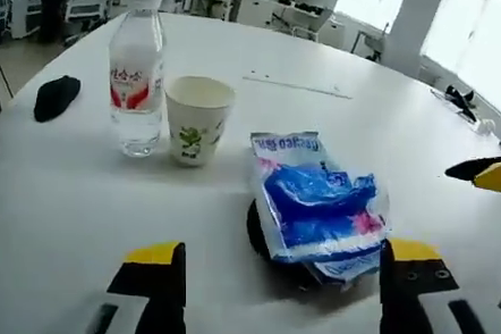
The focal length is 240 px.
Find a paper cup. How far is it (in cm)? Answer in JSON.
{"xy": [196, 120], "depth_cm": 21.3}
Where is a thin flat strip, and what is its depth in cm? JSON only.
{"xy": [297, 83], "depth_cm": 55.2}
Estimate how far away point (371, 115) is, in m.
0.551
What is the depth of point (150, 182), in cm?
21.3
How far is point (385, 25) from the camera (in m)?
3.006
